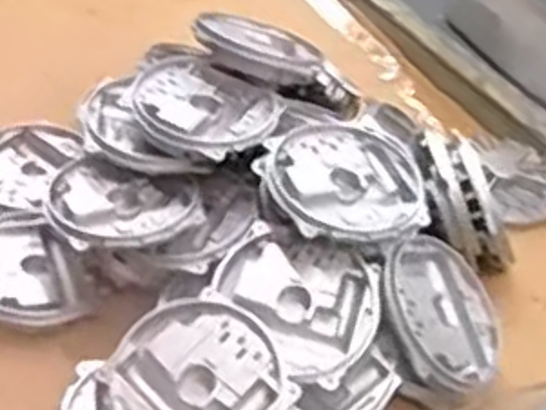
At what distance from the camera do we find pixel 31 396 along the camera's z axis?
26.74 inches

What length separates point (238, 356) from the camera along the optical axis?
2.156 feet

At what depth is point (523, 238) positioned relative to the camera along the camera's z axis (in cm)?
88.1

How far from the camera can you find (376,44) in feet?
3.595

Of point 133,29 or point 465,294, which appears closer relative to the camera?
point 465,294

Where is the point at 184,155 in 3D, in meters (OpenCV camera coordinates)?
(-0.064, -0.036, 0.743)

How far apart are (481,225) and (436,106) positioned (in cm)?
26.7

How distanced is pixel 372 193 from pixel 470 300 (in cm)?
10.4

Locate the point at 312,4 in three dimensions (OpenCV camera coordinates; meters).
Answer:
(0.045, -0.225, 1.151)

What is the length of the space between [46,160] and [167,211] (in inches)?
7.14

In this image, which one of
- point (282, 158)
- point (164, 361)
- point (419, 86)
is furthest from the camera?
point (419, 86)

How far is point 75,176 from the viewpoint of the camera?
0.751m

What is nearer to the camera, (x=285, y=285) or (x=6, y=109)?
(x=285, y=285)

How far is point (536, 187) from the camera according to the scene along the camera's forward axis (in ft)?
3.012

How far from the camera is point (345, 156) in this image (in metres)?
0.748

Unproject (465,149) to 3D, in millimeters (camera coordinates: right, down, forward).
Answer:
(148, -43, 801)

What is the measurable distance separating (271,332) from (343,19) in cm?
53.3

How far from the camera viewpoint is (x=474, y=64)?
1037mm

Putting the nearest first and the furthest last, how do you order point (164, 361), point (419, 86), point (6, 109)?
1. point (164, 361)
2. point (6, 109)
3. point (419, 86)

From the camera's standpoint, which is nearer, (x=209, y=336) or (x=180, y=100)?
(x=209, y=336)

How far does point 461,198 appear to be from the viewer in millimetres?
769

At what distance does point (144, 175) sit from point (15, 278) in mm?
119

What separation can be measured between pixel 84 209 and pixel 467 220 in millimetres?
282
